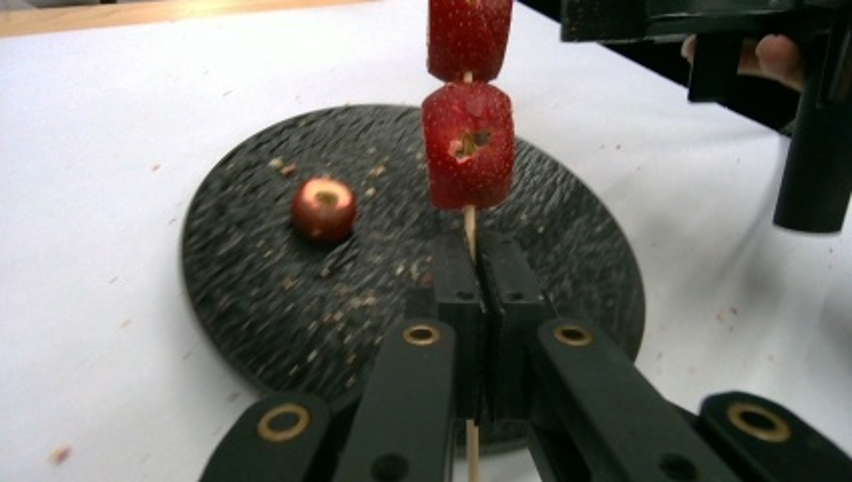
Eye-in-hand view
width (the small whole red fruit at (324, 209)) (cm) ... 3
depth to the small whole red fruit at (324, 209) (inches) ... 8
